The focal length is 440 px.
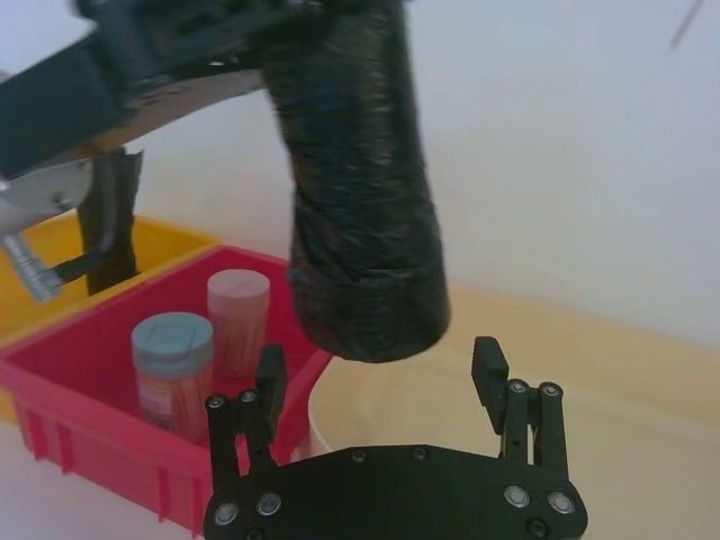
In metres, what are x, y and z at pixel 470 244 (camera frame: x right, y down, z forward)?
(0.100, -0.023, 0.406)

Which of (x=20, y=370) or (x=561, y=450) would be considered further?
(x=20, y=370)

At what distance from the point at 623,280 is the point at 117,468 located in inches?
15.61

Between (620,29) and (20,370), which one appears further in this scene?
(620,29)

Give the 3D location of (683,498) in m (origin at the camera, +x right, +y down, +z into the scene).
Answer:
(0.229, 0.163, 0.312)

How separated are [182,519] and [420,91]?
350 mm

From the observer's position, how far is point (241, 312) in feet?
1.14

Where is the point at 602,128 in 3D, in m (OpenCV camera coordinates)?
(0.184, -0.108, 0.336)

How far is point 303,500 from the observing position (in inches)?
4.13

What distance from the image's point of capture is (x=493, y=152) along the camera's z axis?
1.200ft

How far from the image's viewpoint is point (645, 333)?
369mm

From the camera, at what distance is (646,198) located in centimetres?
34.6

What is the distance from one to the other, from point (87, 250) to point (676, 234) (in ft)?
1.68

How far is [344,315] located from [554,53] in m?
0.28

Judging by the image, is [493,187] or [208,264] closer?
[493,187]

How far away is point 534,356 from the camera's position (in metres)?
0.41

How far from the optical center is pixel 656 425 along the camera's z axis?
0.37m

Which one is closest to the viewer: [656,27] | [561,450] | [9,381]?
[561,450]

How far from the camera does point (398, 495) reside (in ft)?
0.35

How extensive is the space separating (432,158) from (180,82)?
297 mm

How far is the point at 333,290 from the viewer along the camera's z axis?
15.4 cm

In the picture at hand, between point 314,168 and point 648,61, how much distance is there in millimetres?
303

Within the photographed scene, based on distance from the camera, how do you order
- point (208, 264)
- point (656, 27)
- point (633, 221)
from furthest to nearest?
point (208, 264) → point (633, 221) → point (656, 27)
